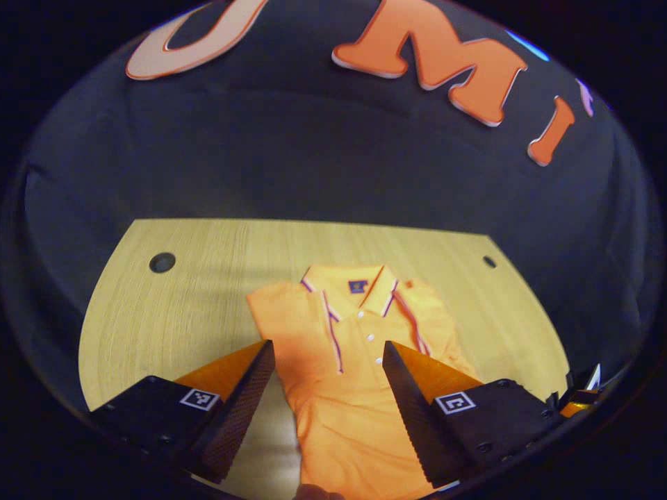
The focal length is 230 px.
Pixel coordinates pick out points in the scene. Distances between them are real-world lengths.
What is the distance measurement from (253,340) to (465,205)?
1.938ft

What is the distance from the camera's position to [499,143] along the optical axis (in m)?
0.332

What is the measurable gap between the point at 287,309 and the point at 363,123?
36.3cm

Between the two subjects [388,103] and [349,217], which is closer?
[388,103]

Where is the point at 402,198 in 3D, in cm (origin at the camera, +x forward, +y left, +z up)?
(47.6, -15.7, 13.4)

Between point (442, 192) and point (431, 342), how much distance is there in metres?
0.374

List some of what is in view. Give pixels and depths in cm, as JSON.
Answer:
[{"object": "orange polo shirt", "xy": [358, 375], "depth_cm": 25.9}, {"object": "wooden table", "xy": [191, 305], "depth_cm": 28.5}]

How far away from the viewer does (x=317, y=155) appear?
36.1 cm

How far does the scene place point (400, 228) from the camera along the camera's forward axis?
566 millimetres

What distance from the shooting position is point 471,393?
62 mm

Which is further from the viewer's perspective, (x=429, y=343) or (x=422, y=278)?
(x=422, y=278)

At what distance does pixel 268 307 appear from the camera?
31.1 centimetres

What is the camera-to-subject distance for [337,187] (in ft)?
1.409

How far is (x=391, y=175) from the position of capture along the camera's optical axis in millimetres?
419

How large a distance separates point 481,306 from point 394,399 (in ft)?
0.976

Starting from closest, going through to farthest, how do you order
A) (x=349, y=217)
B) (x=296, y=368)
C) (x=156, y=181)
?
(x=296, y=368) → (x=156, y=181) → (x=349, y=217)

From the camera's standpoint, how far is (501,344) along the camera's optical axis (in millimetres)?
316

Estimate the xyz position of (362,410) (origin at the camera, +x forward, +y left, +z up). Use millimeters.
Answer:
(216, -39, -236)
